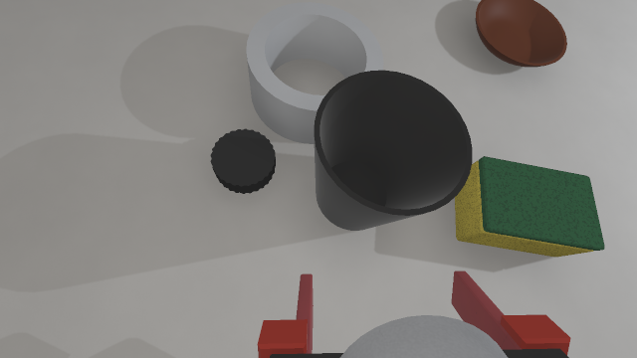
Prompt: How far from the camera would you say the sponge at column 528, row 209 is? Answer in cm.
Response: Looks like 21.3 centimetres.

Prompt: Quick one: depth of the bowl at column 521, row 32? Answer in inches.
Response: It's roughly 13.1 inches from the lens.

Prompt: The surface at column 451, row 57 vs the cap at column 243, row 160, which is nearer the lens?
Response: It looks like the cap at column 243, row 160 is nearer.

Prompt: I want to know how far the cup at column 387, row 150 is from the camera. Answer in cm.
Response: Its depth is about 22.5 centimetres.

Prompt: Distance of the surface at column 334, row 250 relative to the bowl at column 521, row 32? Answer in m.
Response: Somewhere around 0.313 metres.

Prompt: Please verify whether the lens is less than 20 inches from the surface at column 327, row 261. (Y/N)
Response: Y.

